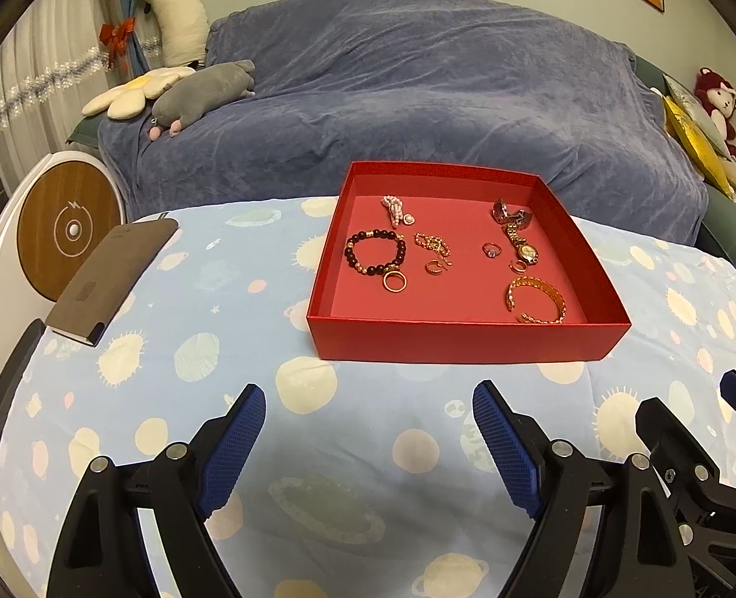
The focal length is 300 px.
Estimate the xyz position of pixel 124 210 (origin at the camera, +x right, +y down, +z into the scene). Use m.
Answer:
(-0.870, -0.325, 0.802)

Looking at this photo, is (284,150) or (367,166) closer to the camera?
(367,166)

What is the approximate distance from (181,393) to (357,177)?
303 mm

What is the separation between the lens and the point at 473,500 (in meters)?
0.15

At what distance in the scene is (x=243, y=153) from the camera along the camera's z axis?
0.73 metres

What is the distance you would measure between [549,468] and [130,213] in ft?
4.05

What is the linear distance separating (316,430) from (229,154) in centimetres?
82.0

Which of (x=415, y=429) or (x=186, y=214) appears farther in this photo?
(x=186, y=214)

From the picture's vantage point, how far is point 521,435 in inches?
2.83

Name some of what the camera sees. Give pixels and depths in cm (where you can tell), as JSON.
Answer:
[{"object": "dark bead bracelet", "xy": [375, 255]}, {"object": "red box", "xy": [463, 342], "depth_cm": 19.1}, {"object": "blue-grey throw", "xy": [418, 100], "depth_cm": 72.6}, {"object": "gold bangle", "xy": [537, 299]}, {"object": "gold watch", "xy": [522, 245], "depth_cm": 29.1}, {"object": "gold chain", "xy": [433, 243]}]

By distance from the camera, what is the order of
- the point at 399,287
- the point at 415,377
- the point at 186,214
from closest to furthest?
the point at 415,377 < the point at 399,287 < the point at 186,214

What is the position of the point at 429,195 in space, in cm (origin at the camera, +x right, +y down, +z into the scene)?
(7.7, -13.0, 36.5)

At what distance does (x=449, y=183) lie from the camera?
350mm

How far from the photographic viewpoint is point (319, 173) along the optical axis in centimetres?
75.8

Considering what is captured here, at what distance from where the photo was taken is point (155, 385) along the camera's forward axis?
0.21 m

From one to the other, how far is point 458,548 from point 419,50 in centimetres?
124.4

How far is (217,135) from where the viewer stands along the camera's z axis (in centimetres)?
71.8

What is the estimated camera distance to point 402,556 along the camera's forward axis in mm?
127
